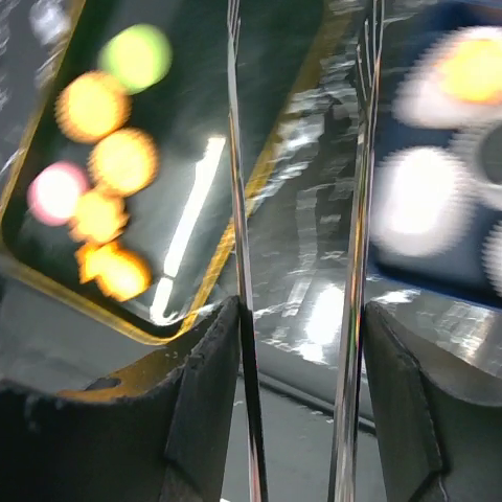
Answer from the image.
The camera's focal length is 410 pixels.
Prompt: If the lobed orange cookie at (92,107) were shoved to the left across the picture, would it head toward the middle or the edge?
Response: the edge

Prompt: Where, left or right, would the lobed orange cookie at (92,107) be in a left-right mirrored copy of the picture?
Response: right

